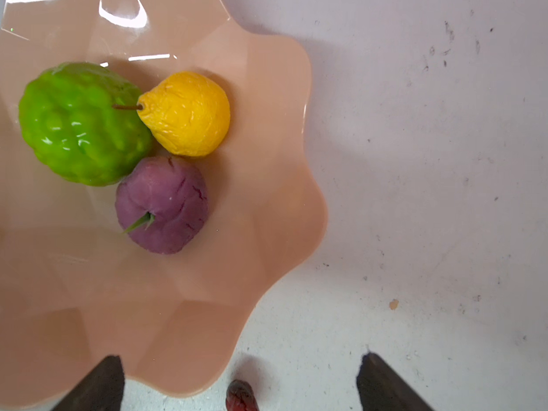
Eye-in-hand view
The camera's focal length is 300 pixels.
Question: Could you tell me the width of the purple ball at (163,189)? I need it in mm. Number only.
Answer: 55

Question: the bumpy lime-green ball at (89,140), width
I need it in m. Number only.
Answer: 0.064

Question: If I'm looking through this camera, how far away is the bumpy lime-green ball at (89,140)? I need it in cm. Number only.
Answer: 16.8

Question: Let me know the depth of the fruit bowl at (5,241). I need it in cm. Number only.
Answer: 19.3

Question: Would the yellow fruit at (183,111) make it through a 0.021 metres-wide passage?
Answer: Nope

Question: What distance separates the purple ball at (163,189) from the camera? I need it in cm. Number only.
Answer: 16.9

